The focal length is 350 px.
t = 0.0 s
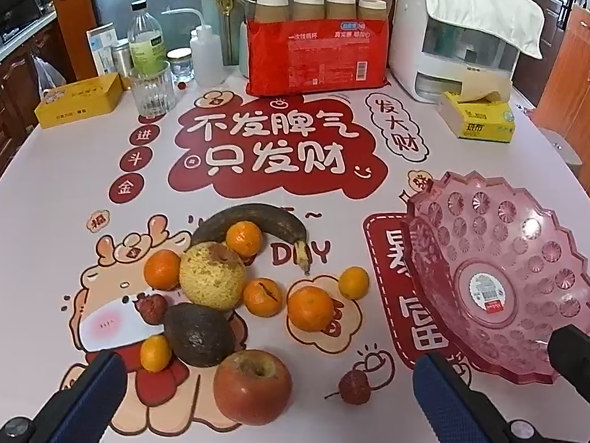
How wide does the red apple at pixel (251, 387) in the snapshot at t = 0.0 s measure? Roughly 65mm.
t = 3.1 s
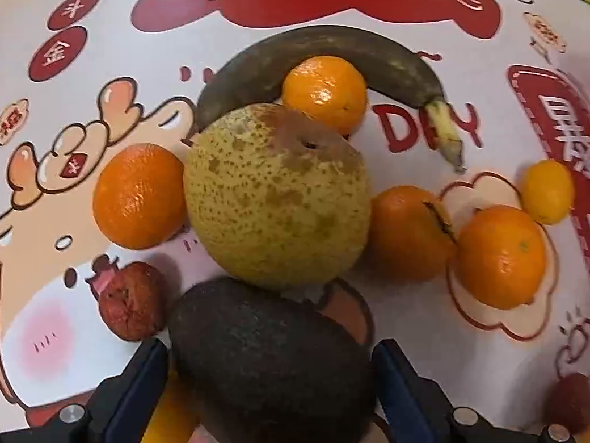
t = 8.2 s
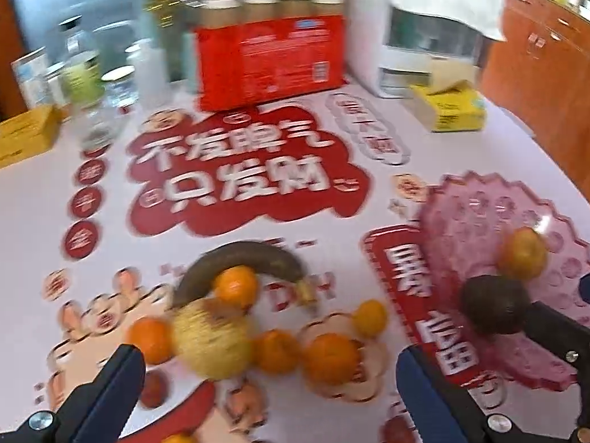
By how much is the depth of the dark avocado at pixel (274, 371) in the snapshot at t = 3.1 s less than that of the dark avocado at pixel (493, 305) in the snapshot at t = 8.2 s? 196mm.
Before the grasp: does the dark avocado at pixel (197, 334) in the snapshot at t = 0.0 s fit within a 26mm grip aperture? No.
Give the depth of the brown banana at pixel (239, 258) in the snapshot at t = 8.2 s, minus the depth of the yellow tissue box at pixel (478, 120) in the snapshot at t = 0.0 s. -169mm.
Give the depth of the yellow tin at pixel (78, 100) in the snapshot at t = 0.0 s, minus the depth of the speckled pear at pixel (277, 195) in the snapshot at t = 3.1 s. 484mm.
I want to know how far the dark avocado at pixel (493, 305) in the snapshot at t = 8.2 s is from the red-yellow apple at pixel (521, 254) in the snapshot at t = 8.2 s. Roughly 83mm.
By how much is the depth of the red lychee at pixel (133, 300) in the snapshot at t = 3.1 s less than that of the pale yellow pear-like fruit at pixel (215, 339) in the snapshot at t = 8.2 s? 133mm.
